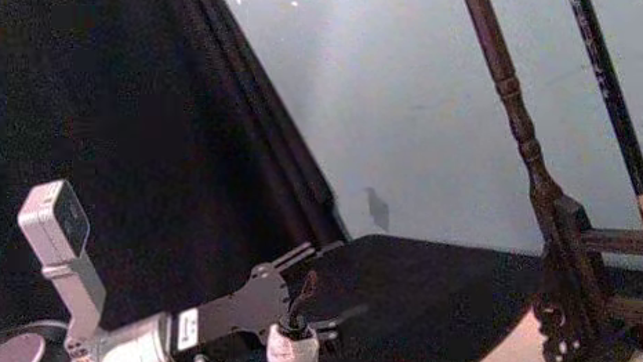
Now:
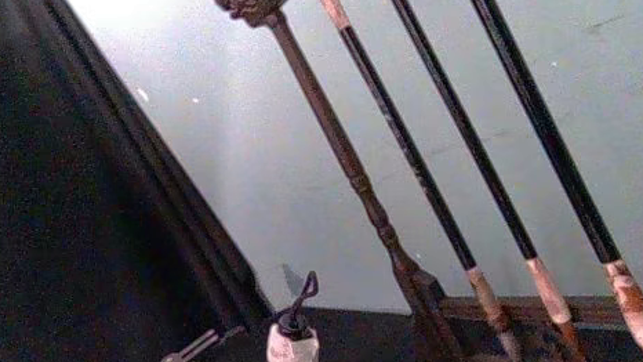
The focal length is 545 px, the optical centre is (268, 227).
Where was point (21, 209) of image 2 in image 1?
[105, 110]
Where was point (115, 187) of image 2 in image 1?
[199, 95]
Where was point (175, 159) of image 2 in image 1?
[264, 70]
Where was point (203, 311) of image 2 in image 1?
[278, 231]
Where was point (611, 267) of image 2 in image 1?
out of view
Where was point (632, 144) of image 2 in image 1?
out of view
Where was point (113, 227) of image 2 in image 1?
[195, 136]
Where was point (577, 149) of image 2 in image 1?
out of view
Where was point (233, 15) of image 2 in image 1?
out of view
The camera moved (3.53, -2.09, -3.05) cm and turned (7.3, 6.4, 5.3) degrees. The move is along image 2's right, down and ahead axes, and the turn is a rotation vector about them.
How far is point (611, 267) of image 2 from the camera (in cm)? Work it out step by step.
In image 1: out of view, so can't triangulate
Depth by eye ≈ 23.8 cm
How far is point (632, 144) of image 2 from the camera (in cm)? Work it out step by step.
In image 1: out of view, so can't triangulate
Depth by eye ≈ 33.5 cm
